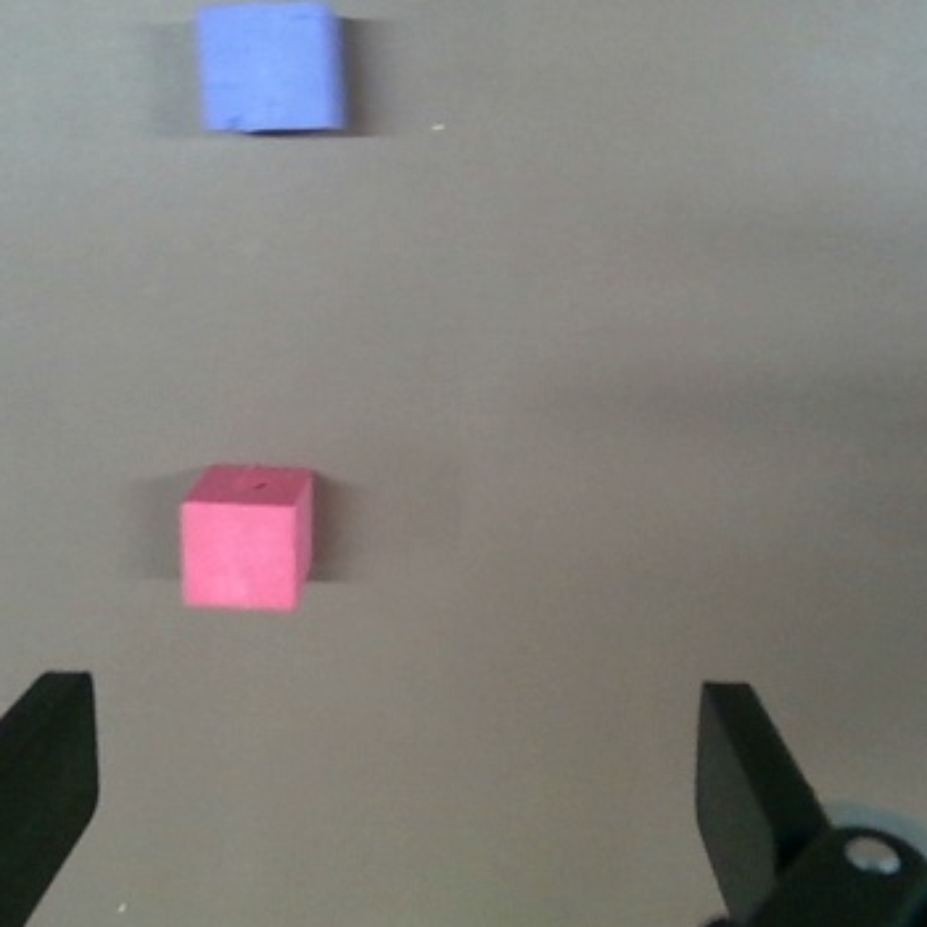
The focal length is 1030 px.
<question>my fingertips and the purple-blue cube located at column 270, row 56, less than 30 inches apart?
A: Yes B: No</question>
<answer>A</answer>
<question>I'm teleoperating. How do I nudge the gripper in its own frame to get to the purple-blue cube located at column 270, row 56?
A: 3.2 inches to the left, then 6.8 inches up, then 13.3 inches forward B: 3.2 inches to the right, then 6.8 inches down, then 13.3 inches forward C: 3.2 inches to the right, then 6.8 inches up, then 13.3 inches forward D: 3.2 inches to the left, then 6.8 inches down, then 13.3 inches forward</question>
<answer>A</answer>
